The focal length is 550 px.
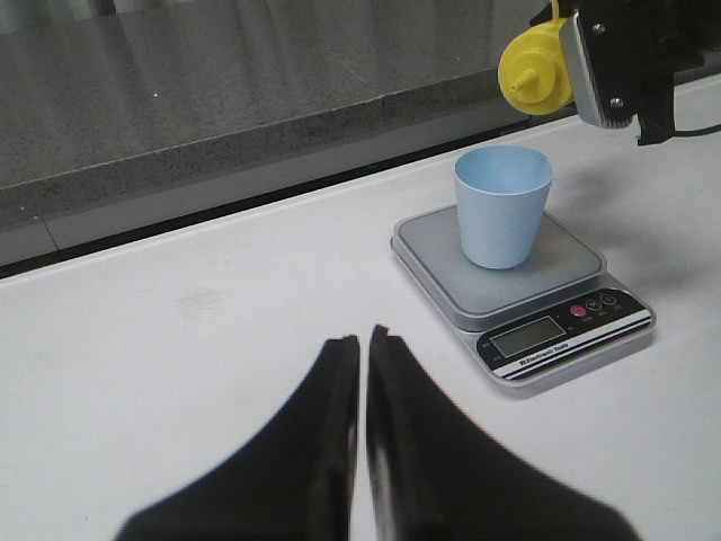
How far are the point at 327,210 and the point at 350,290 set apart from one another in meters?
0.137

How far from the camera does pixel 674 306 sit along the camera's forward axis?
46.2cm

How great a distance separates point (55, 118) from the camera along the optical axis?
0.641 metres

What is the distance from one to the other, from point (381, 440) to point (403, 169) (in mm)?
588

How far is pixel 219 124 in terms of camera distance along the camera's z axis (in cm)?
59.2

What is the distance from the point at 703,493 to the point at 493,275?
199mm

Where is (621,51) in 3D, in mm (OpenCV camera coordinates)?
(149, -111, 320)

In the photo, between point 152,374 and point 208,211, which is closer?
point 152,374

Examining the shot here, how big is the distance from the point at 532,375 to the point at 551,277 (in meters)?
0.090

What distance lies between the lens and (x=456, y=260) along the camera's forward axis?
0.475 metres

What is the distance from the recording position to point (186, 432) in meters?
0.404

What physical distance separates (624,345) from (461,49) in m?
0.438

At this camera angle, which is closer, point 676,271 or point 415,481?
point 415,481

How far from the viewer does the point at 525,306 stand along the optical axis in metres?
0.436

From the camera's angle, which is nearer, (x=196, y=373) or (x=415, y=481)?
(x=415, y=481)

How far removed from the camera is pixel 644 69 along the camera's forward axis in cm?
32.4

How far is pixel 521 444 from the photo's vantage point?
1.230 ft

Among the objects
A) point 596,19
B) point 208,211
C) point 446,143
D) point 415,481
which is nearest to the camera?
point 415,481

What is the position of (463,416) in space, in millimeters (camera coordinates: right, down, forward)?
(16, 27, 88)

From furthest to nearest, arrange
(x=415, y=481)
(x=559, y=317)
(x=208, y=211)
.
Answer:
(x=208, y=211) > (x=559, y=317) > (x=415, y=481)

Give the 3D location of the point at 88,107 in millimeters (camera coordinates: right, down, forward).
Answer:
(-322, -163, 657)

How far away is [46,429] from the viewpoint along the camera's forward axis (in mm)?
415

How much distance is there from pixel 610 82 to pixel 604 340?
0.635 feet
